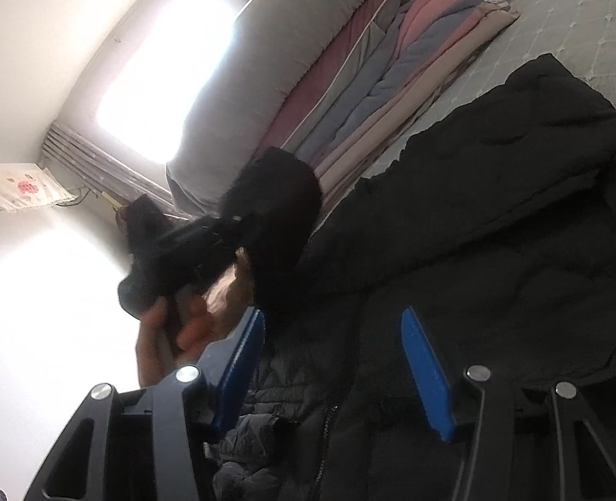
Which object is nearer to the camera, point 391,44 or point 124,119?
point 391,44

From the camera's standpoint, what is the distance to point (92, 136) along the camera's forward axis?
2.385 metres

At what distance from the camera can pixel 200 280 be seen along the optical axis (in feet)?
0.961

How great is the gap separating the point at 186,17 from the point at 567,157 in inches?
135.37

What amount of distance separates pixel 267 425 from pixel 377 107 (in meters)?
0.656

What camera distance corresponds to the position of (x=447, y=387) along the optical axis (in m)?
0.073

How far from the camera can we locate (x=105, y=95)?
7.646 feet

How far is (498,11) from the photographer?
1.427ft

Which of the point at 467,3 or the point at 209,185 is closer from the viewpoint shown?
the point at 467,3

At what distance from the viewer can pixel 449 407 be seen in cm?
6.8

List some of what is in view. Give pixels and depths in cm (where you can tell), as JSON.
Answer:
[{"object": "bright window", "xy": [166, 68]}, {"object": "black puffer coat", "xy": [506, 264], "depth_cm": 20.5}]

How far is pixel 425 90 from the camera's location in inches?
22.50

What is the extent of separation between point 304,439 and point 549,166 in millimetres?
363

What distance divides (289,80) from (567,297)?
667mm

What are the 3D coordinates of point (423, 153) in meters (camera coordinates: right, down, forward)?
(0.177, -0.151, 0.440)

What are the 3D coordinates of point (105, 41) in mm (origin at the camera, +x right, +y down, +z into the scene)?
(-2198, -2140, 2172)

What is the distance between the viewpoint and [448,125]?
407mm

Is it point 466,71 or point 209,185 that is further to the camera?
point 209,185
